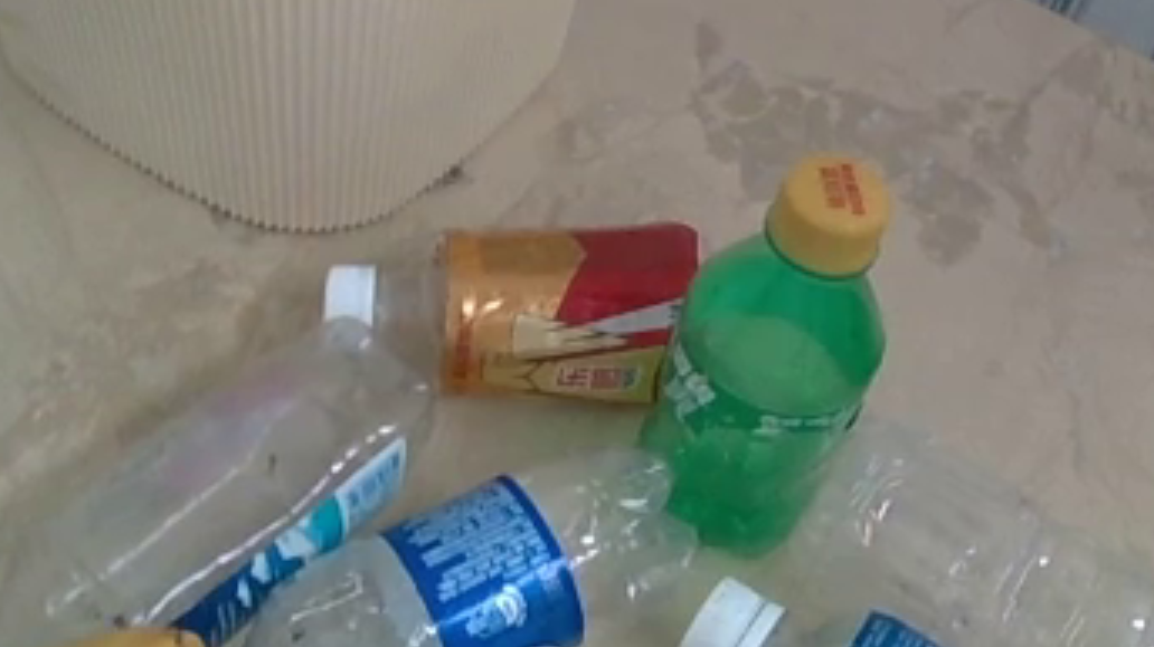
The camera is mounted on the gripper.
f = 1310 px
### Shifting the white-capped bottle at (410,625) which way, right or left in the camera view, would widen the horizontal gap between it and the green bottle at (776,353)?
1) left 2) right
1

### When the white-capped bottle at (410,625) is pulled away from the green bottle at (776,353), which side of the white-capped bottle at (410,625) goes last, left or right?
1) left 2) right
2

